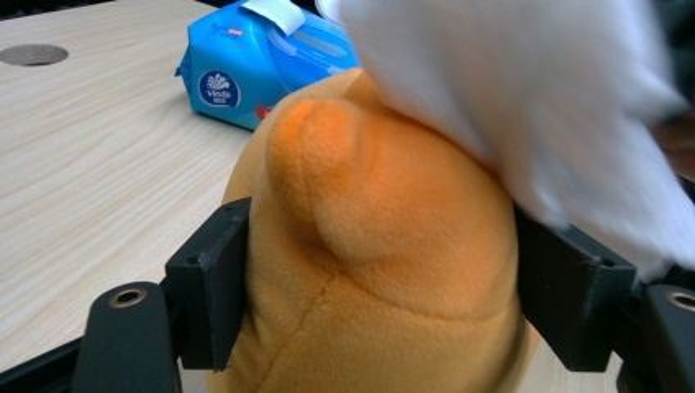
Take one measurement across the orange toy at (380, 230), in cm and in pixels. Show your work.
Real size ≈ 5.7 cm
Opposite edges: (249, 230), (515, 230)
Size in the image = 515 − 249 = 266 px
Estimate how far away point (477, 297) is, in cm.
6.8
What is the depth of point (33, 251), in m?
0.18
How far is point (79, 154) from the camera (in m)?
0.23
